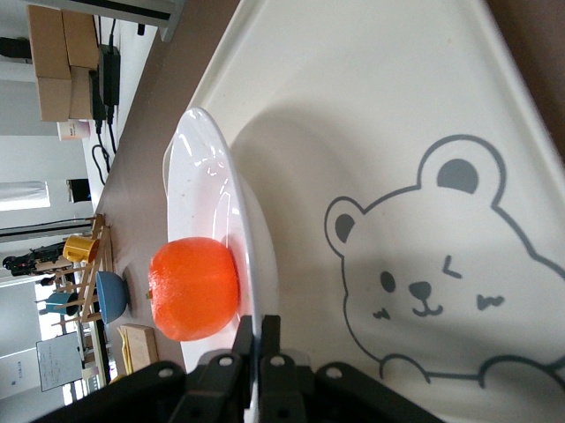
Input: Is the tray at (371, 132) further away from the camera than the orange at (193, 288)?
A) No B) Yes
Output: A
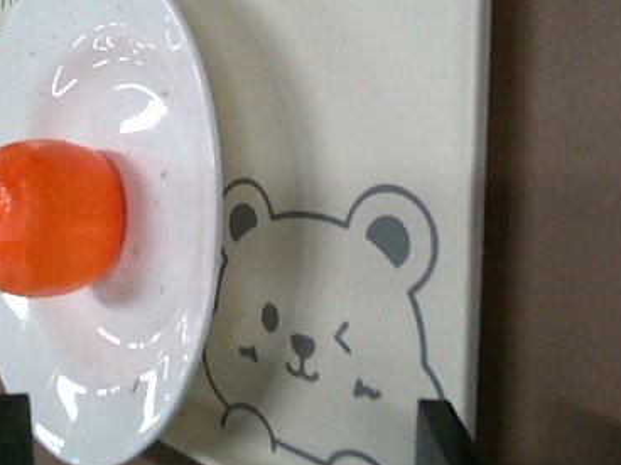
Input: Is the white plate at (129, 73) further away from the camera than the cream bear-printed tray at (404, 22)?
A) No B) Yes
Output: B
